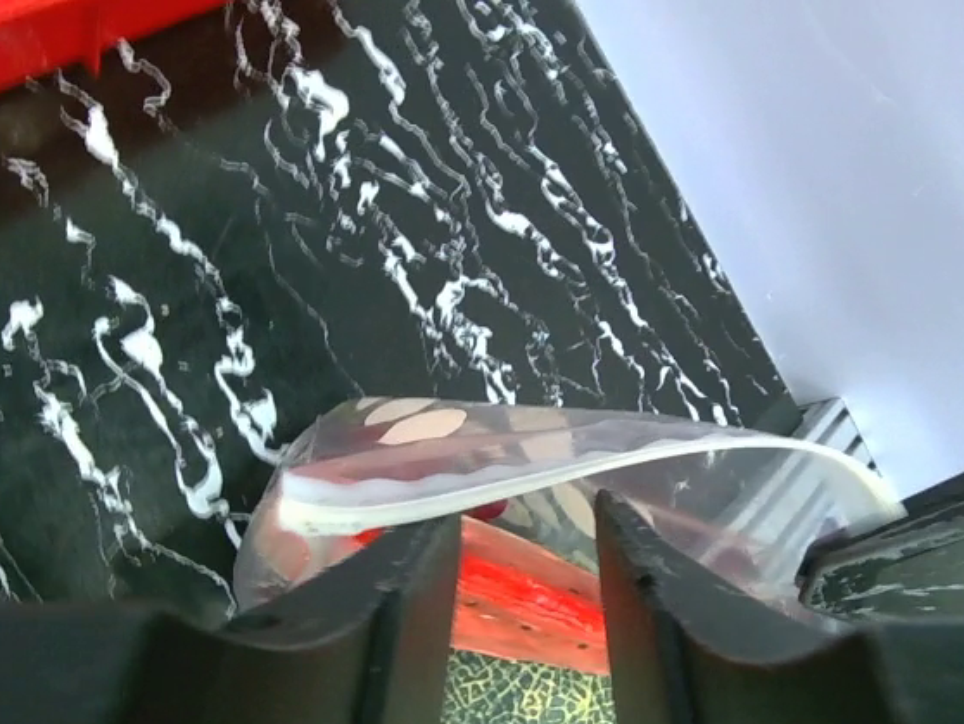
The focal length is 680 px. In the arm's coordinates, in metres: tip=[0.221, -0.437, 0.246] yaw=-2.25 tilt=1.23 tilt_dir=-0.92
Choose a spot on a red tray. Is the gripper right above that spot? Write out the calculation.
Red tray: at (31, 35)
Spot straight below the gripper: (272, 569)
Gap right in the image: about -0.136 m
Gap up in the image: about 0.214 m
Image right, in the arm's axes = (cos(yaw), sin(yaw)) = (cos(-2.25), sin(-2.25)) = (-0.628, -0.778)
Image up, in the arm's axes = (-sin(yaw), cos(yaw)) = (0.778, -0.628)
Move = gap right * image right + gap up * image up = -0.136 * (-0.628, -0.778) + 0.214 * (0.778, -0.628) = (0.252, -0.029) m
Target = tip + move = (0.221, -0.437) + (0.252, -0.029) = (0.473, -0.466) m
Distance to move = sqrt(0.252^2 + (-0.029)^2) = 0.254 m
Lined up (within 0.02 m)? 0.254 >= 0.02, so no
